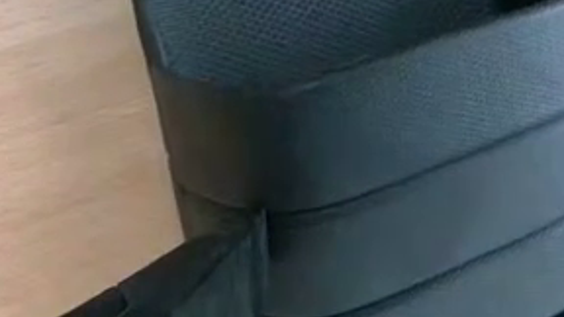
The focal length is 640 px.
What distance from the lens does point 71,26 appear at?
16.9 centimetres

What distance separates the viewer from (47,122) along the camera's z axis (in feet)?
0.555

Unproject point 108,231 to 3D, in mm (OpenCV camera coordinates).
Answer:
(-44, 19, 174)

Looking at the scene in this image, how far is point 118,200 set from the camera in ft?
0.574

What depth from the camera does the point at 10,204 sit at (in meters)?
0.168

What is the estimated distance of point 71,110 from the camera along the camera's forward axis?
0.171m

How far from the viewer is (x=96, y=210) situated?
0.173 m

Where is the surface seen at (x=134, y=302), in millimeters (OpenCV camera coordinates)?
(-16, 16, 74)

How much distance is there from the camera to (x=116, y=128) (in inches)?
6.84

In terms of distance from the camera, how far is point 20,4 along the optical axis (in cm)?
16.6

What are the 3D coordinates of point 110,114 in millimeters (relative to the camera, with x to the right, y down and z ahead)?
(-43, -12, 173)

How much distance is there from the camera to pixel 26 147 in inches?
6.63
